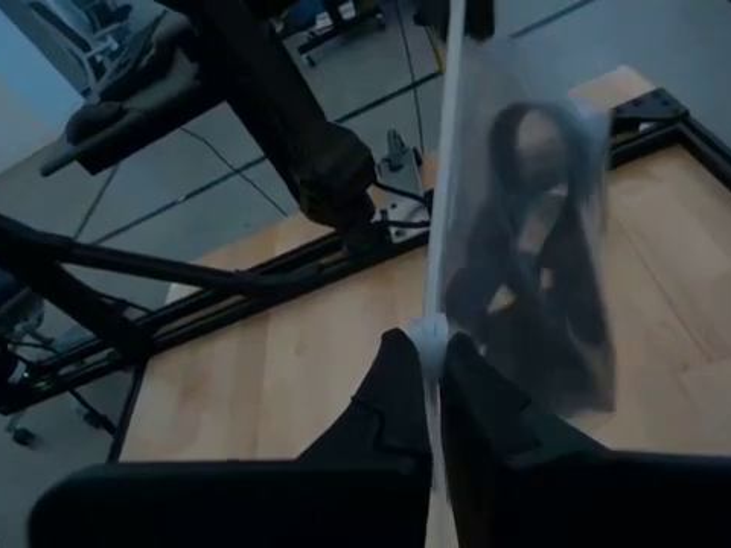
Query: Taking depth into account, what's the distance between the surface at 28,145 and the surface at 390,113?
[1] 1.83 m [2] 3.88 m [3] 2.67 m
Result: [2] 3.88 m
Query: Taking depth into account, what's the distance between the surface at 12,136 and the surface at 34,156?
[1] 0.40 m [2] 0.24 m
Result: [2] 0.24 m
Query: Taking depth into account, what's the distance between the surface at 124,458 and the surface at 364,114?
[1] 1.13 m [2] 2.35 m
Result: [2] 2.35 m
